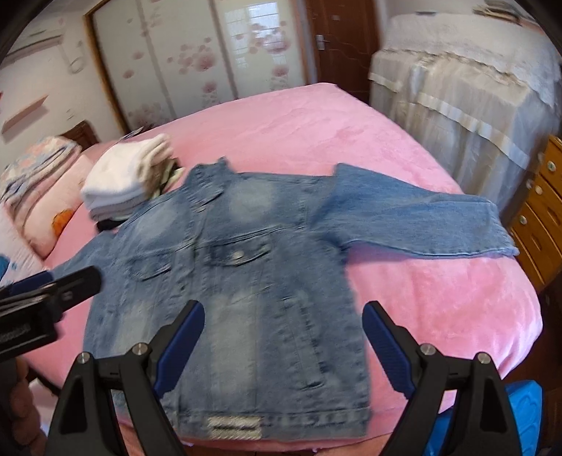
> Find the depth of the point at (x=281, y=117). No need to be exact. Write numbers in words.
Ninety-one centimetres.
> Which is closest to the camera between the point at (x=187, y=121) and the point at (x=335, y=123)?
The point at (x=335, y=123).
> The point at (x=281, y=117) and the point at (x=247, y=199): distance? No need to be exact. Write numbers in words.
Sixty centimetres.
